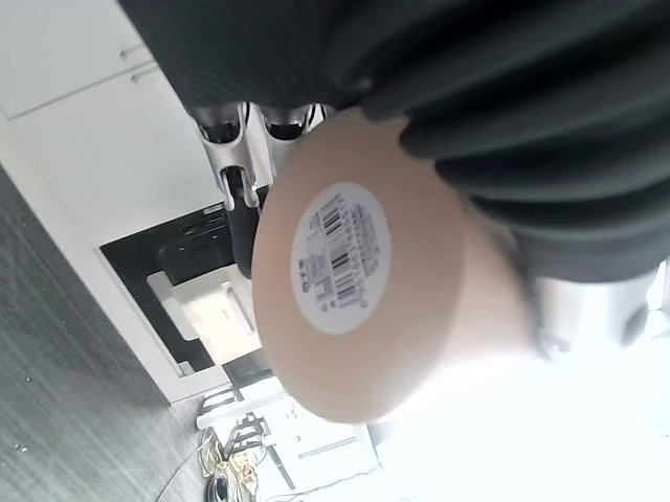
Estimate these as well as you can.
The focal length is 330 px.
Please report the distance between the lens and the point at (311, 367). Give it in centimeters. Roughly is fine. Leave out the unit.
9

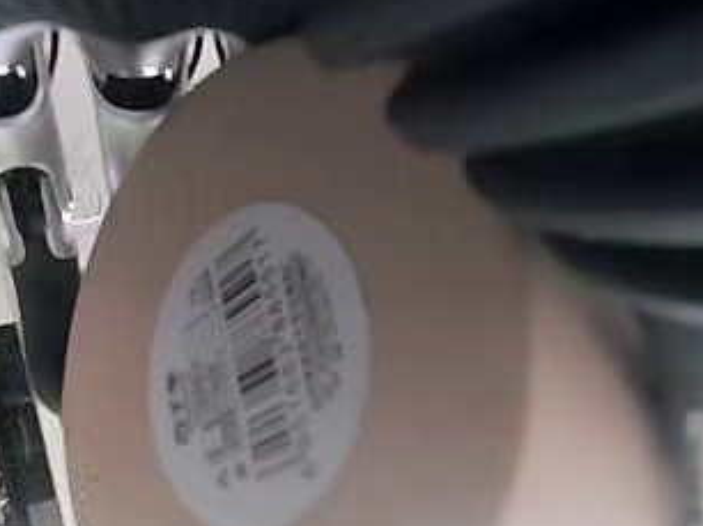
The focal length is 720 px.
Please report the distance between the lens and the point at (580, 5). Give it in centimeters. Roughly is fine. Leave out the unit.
6

